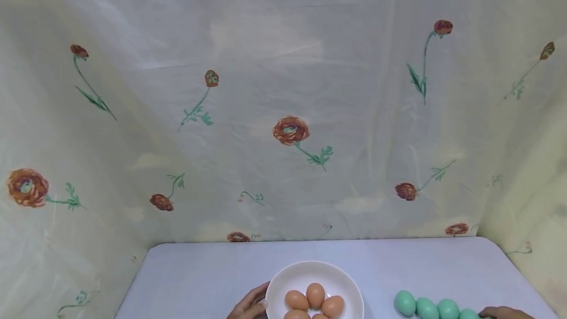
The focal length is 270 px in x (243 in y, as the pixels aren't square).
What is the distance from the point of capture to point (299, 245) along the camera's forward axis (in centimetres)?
79.0

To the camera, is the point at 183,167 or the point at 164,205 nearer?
the point at 183,167

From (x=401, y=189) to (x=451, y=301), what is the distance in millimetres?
295

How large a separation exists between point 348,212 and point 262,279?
0.289m

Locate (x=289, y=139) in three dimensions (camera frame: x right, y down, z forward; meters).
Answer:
(0.013, -0.046, 0.568)

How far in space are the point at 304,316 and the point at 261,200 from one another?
1.000 ft

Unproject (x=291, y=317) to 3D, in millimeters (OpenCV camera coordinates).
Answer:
(17, 379, 572)

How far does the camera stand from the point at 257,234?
786 mm

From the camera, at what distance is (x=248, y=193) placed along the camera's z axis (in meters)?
0.676

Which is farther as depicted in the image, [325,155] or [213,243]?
[213,243]

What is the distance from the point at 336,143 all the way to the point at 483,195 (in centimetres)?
42.4

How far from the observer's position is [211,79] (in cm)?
50.1

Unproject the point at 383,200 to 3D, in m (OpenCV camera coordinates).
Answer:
(0.256, 0.118, 0.696)

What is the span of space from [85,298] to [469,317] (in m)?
0.764

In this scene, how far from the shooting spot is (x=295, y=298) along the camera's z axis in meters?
0.594

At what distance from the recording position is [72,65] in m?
0.485

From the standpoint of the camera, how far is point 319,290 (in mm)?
612

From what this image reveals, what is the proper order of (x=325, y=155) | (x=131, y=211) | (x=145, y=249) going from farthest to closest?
(x=145, y=249), (x=131, y=211), (x=325, y=155)

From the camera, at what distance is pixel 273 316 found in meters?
0.568

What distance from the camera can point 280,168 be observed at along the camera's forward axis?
24.36 inches

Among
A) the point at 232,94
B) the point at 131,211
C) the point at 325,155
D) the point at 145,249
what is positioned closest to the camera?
the point at 232,94

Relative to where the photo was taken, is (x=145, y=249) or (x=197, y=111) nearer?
(x=197, y=111)

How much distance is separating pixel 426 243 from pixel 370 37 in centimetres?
64.0
